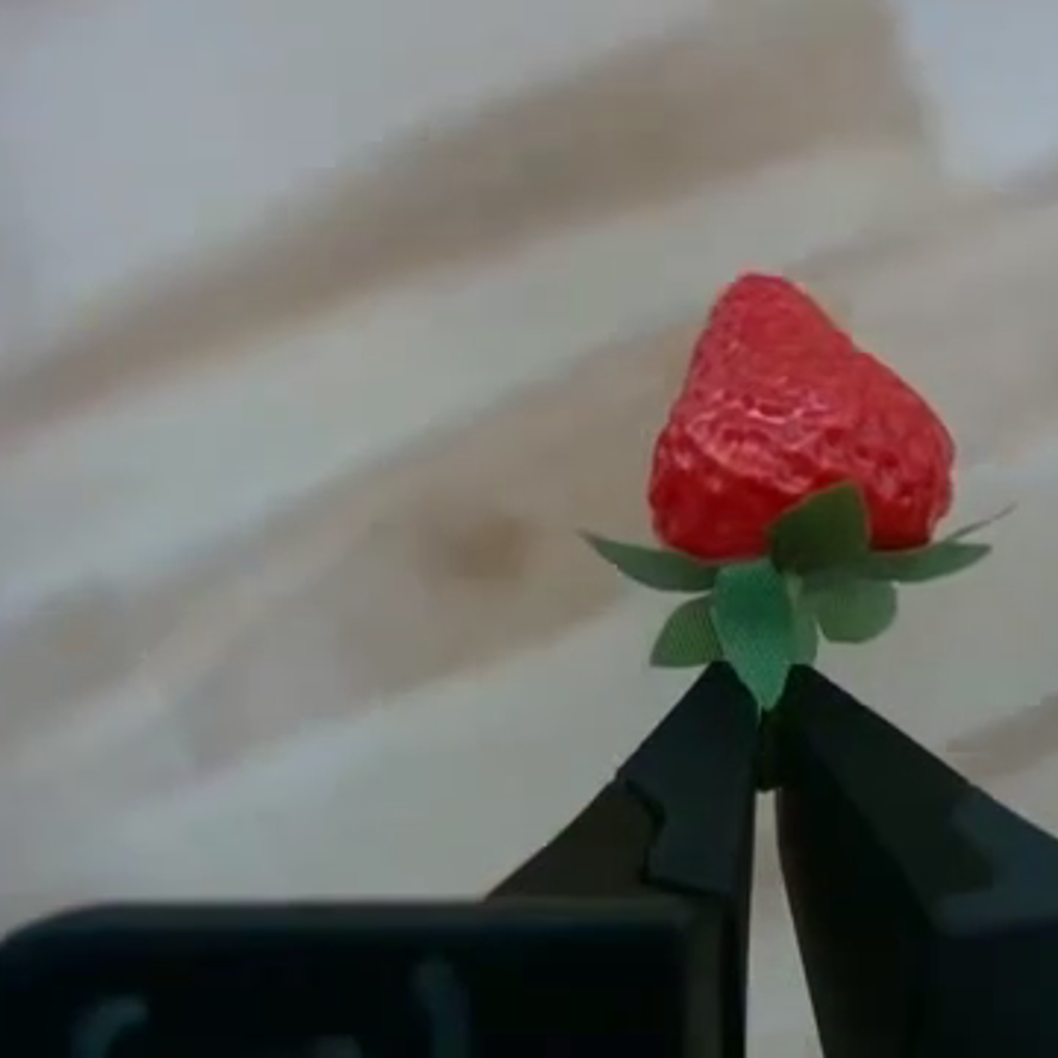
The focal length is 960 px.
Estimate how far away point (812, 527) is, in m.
0.101
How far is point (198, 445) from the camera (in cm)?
22.0
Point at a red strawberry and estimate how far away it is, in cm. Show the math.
Position in the image: (797, 421)
Opposite edges: (683, 394), (947, 502)
Span in the image = √((947 - 683)² + (502 - 394)²) = 285 px
Real span ≈ 3.2 cm
Depth = focal length · real span / span in the image = 960 · 3.2 / 285 = 10.8 cm
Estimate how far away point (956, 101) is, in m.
0.206
